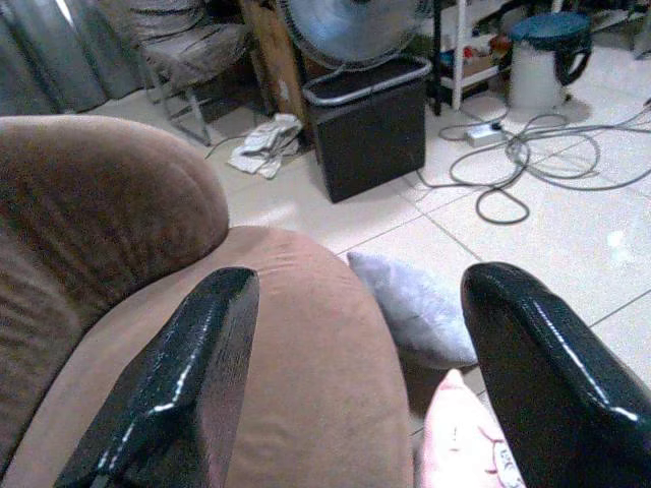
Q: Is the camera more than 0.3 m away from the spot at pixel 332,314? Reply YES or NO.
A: YES
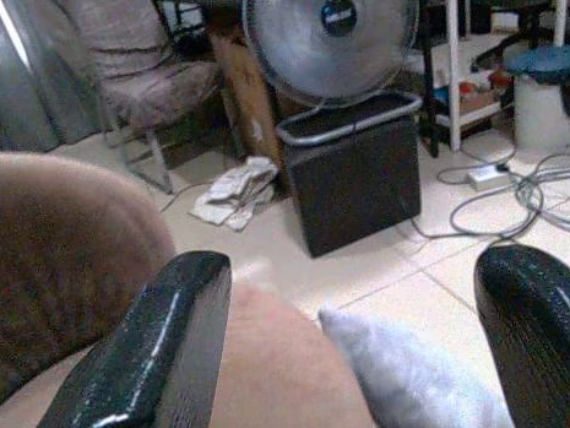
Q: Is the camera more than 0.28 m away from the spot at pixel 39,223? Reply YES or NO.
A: YES
